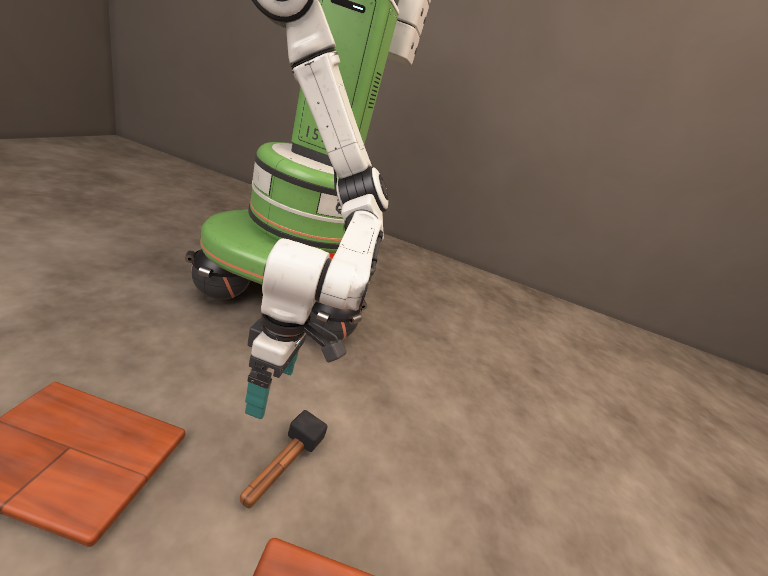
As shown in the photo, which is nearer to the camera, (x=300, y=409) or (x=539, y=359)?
(x=300, y=409)

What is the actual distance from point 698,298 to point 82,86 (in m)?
3.71

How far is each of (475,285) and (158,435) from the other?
1.58 m

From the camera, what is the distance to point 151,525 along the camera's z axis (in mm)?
588

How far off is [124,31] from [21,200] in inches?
52.37

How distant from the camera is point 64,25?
1769 mm

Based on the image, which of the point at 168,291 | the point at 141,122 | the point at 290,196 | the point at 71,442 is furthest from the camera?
the point at 141,122

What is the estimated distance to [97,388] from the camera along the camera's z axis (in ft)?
2.51

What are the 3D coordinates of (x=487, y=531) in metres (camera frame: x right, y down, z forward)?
(0.225, 0.530, 0.754)

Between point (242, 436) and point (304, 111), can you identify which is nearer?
point (242, 436)

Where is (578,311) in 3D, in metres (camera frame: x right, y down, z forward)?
(1.153, 0.139, 2.052)

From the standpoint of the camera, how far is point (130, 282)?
109.0cm

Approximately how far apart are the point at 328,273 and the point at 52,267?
110.2cm

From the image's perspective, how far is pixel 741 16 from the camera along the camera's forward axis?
1473 millimetres

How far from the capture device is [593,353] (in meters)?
1.64

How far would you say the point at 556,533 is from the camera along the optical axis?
2.622 ft

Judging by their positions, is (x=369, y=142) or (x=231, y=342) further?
(x=369, y=142)

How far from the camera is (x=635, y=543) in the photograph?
0.84 m

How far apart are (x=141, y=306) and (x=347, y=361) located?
0.63 m

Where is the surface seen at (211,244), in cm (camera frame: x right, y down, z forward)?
(-48.5, -12.2, 97.3)

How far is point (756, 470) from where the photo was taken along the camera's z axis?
4.066 ft

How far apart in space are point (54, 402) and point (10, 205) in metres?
1.03

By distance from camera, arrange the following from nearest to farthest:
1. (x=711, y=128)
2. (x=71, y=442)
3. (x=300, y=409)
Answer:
1. (x=71, y=442)
2. (x=300, y=409)
3. (x=711, y=128)
